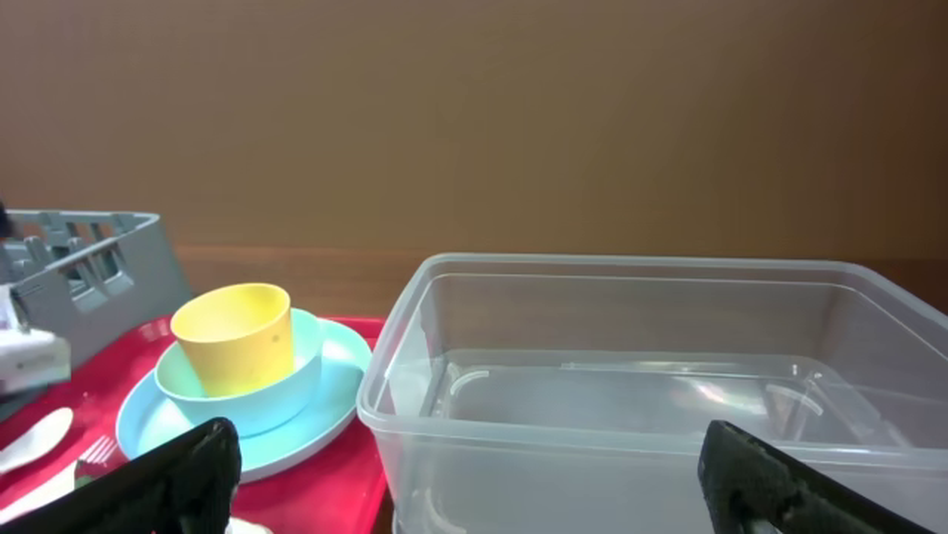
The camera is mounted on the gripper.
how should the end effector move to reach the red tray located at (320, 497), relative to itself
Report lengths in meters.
In the tool frame, the red tray located at (320, 497) is offset from the fingertips by 0.094 m to the left, 0.185 m down and 0.140 m forward.
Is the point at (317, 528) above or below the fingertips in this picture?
The point at (317, 528) appears below the fingertips in the picture.
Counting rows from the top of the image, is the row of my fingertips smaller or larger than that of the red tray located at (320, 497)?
The row number is smaller for the fingertips.
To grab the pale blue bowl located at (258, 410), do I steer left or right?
Relative to the end effector, the pale blue bowl located at (258, 410) falls on the left.
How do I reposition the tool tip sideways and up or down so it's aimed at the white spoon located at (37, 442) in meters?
For a straight-on approach to the white spoon located at (37, 442), shift the end effector 0.310 m to the left and 0.186 m down.
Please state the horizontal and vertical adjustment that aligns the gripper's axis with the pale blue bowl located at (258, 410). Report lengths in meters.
Aligning the claw with the pale blue bowl located at (258, 410) in the gripper's frame takes 0.141 m to the left and 0.147 m down.
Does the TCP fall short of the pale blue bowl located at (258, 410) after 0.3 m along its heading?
No
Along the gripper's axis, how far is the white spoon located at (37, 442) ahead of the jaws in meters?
Along the tool axis, the white spoon located at (37, 442) sits beyond the tool tip by 0.183 m.
